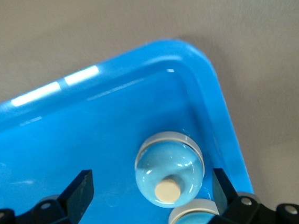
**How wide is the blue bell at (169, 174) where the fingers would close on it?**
Approximately 5.9 centimetres.

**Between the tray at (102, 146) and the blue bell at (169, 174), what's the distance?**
7.8 centimetres or so.

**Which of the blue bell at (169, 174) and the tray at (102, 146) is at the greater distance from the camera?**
The tray sits farther back.

